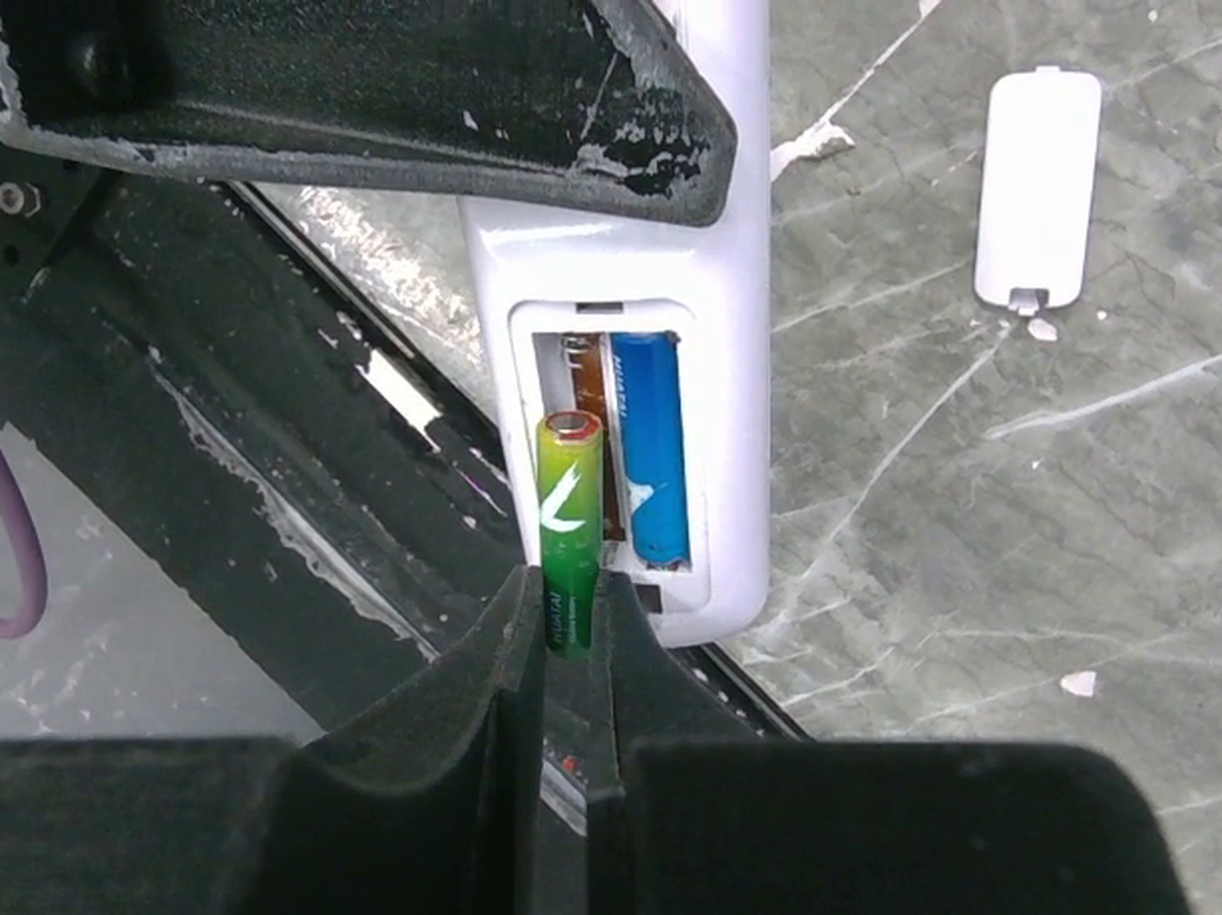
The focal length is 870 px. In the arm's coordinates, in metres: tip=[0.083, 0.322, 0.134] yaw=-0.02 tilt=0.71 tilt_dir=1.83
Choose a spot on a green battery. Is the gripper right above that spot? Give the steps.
Green battery: pixel (568, 432)
Spot straight below the gripper: (680, 460)
Gap right in the image: about 0.004 m
Gap up in the image: about 0.028 m
Image right, in the arm's axes = (cos(yaw), sin(yaw)) = (cos(-0.02), sin(-0.02)) = (1.000, -0.020)
Image up, in the arm's axes = (-sin(yaw), cos(yaw)) = (0.020, 1.000)
Move = gap right * image right + gap up * image up = 0.004 * (1.000, -0.020) + 0.028 * (0.020, 1.000) = (0.005, 0.028) m
Goal = tip + move = (0.083, 0.322) + (0.005, 0.028) = (0.088, 0.350) m
Distance to move = sqrt(0.005^2 + 0.028^2) = 0.028 m
Lined up (within 0.02 m)? 0.028 >= 0.02, so no
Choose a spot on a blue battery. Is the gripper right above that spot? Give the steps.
Blue battery: pixel (643, 353)
Spot straight below the gripper: (680, 460)
Gap right in the image: about 0.015 m, ignoring height (the point only appears left of the landing spot because of the viewpoint)
Gap up in the image: about 0.040 m
Image right, in the arm's axes = (cos(yaw), sin(yaw)) = (cos(-0.02), sin(-0.02)) = (1.000, -0.020)
Image up, in the arm's axes = (-sin(yaw), cos(yaw)) = (0.020, 1.000)
Move = gap right * image right + gap up * image up = 0.015 * (1.000, -0.020) + 0.040 * (0.020, 1.000) = (0.016, 0.040) m
Goal = tip + move = (0.083, 0.322) + (0.016, 0.040) = (0.099, 0.362) m
Distance to move = sqrt(0.016^2 + 0.040^2) = 0.043 m
Lined up (within 0.02 m)? 0.043 >= 0.02, so no
